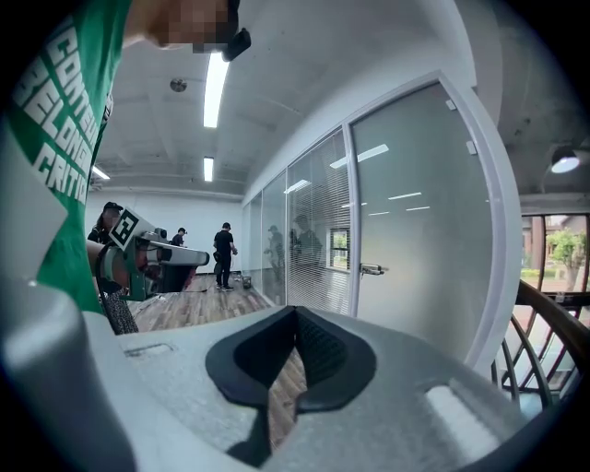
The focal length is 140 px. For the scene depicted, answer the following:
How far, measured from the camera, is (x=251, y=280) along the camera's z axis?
3.487 meters

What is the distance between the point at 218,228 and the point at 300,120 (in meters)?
3.996

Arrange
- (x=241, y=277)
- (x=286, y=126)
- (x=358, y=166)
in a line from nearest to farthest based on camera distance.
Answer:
(x=358, y=166) → (x=286, y=126) → (x=241, y=277)

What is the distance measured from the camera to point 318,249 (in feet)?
4.630

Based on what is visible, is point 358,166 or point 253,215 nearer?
point 358,166

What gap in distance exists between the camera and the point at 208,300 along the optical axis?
2.364 m

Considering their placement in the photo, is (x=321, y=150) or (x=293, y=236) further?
(x=293, y=236)

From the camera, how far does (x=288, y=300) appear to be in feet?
6.272

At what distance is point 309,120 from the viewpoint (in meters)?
1.523

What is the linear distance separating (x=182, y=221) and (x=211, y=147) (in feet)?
8.135

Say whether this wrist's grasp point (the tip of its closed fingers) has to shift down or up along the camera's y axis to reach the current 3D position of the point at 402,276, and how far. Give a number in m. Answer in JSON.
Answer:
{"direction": "down", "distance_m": 0.219}

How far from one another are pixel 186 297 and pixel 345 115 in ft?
12.729

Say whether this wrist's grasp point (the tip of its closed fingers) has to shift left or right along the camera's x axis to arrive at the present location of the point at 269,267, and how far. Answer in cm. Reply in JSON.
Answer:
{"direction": "left", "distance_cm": 48.2}

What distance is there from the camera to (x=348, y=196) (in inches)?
43.07

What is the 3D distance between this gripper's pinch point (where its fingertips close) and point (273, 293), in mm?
2476

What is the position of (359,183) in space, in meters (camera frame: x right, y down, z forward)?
(0.506, -0.408, 1.039)

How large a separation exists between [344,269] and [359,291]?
0.718 feet

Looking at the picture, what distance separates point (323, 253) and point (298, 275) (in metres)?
0.543

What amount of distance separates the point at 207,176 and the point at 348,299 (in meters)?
3.799

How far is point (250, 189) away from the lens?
12.360ft

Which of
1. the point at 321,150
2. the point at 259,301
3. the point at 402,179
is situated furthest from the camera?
the point at 259,301

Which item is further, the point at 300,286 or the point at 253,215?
the point at 253,215

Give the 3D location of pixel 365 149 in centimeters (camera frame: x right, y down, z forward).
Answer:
(56.3, -69.0, 96.9)

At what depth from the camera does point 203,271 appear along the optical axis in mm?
3908

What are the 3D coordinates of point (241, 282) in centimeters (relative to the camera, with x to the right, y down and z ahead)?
(-154.2, 136.7, 367.1)

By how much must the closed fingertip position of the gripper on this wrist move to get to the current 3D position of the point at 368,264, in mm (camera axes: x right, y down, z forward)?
(547, 173, 865)

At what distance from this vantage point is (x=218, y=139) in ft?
8.697
